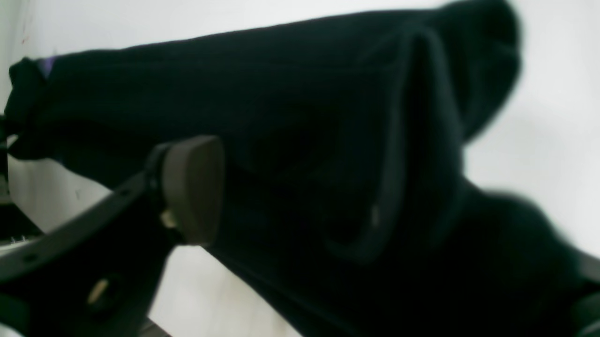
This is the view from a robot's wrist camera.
What's the additional depth of pixel (42, 20) compared with pixel (214, 259)? Answer in a sentence.
=> That's about 15.6cm.
